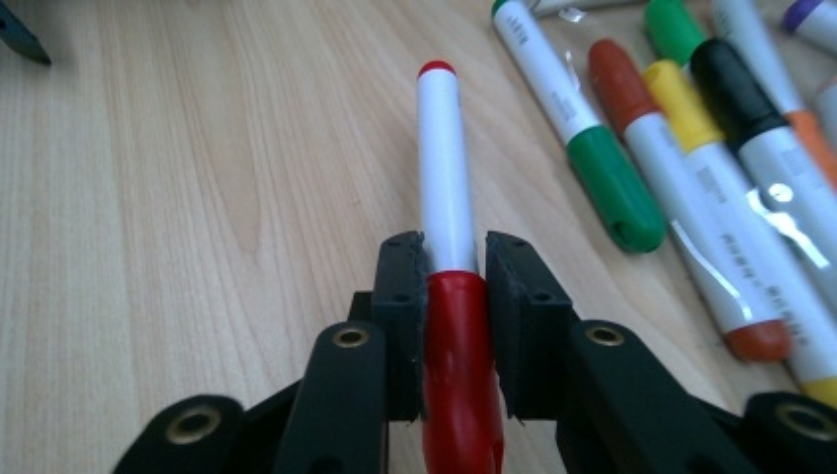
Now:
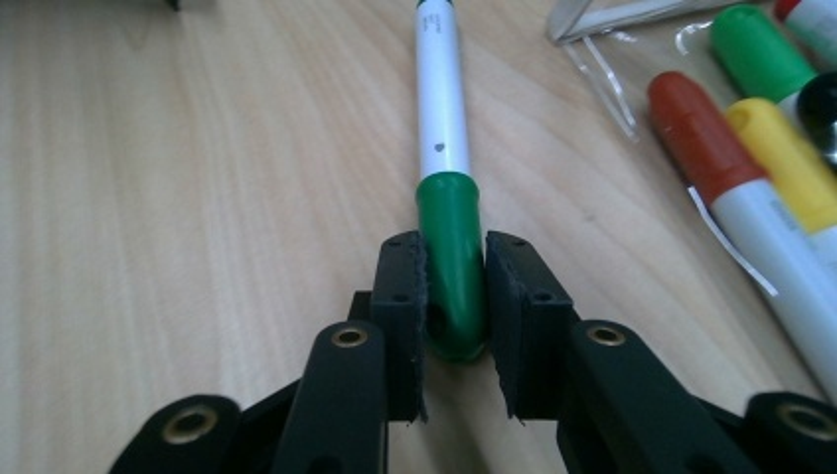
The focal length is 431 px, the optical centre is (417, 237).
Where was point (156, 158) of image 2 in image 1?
[210, 88]
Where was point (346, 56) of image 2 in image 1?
[357, 21]
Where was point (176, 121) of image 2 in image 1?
[224, 62]
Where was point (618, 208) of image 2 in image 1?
[557, 136]
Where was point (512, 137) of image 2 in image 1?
[482, 84]
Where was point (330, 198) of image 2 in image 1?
[342, 120]
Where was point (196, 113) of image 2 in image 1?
[239, 57]
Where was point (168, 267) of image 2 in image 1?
[221, 160]
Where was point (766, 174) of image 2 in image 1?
[662, 110]
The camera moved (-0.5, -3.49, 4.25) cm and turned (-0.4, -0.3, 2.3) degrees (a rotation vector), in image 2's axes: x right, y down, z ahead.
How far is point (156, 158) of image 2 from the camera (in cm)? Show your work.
Match in image 1: (210, 88)
Lens distortion: small
Corrected for the turn = (210, 88) rotated by (0.4, 0.3, -2.3) degrees = (206, 93)
Parallax in y = 93 - 158 = -65 px
Pixels from centre = 93 - 237 = -144 px
Depth = (focal length * move down - pixels from centre * move ahead) / parallax = (431 * (-3.49) - (-144) * 4.25) / (-65) = (-1504.19 - (-612)) / (-65) = -892.19 / (-65) = 13.7 cm
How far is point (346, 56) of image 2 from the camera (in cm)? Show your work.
Match in image 1: (357, 21)
Lens distortion: small
Corrected for the turn = (357, 21) rotated by (0.4, 0.3, -2.3) degrees = (350, 20)
Parallax in y = 20 - 56 = -36 px
Pixels from centre = 20 - 237 = -217 px
Depth = (focal length * move down - pixels from centre * move ahead) / parallax = (431 * (-3.49) - (-217) * 4.25) / (-36) = (-1504.19 - (-922.25)) / (-36) = -581.94 / (-36) = 16.2 cm
